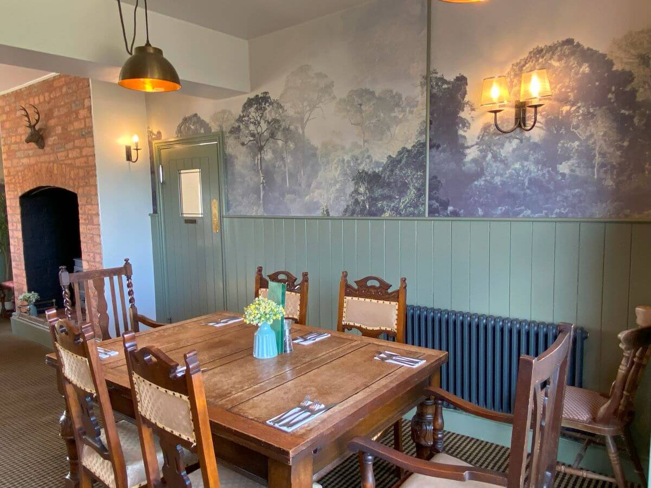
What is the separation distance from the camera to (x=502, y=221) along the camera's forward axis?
2.74 meters

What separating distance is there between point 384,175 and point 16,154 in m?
4.60

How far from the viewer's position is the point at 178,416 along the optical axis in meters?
1.36

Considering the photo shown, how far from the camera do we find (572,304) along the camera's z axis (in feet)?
8.41

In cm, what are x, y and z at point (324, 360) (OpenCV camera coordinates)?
(0, 51, 205)

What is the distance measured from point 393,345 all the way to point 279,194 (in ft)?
6.45

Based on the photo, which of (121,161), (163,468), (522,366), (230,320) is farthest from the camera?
(121,161)

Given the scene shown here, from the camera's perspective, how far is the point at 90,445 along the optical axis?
180 centimetres

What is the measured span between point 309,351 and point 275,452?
86 centimetres

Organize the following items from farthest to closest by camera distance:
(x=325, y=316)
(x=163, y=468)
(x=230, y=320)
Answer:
(x=325, y=316), (x=230, y=320), (x=163, y=468)

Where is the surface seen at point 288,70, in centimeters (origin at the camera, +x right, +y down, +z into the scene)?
(-29, -138, 370)

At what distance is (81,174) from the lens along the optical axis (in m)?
4.58

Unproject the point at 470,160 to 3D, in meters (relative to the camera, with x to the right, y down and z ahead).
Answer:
(0.88, -0.51, 2.84)

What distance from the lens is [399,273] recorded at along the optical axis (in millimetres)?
3193

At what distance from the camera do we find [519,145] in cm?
267

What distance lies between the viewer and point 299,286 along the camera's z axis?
2.93 meters

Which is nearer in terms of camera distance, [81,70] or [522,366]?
[522,366]

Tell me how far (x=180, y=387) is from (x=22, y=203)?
5220 mm

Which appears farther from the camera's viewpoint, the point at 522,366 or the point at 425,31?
the point at 425,31

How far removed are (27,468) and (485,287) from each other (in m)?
2.89

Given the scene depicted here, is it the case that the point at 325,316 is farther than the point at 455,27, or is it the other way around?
the point at 325,316

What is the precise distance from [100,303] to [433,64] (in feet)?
8.47

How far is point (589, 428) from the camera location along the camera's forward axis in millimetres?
2131
